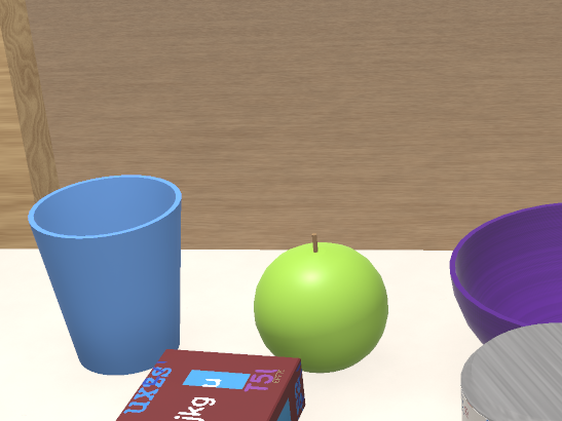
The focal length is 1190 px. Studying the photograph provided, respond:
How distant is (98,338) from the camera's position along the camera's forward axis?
0.658 meters

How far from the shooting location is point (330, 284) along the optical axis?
617mm

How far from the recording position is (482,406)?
1.378 feet

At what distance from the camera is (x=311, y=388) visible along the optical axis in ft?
2.094

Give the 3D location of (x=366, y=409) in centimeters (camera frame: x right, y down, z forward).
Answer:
(4.4, 10.2, 61.6)

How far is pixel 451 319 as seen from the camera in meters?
0.689

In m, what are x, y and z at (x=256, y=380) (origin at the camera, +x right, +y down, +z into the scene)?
(-0.012, 0.084, 0.596)

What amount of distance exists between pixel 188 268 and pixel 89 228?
0.102m

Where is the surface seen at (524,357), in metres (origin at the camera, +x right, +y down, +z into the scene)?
(0.090, 0.055, 0.441)

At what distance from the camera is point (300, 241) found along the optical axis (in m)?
2.194

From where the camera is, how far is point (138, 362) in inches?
26.28

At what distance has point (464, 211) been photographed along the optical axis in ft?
7.370

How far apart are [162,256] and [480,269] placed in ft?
0.573

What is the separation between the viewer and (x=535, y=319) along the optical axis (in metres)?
0.665
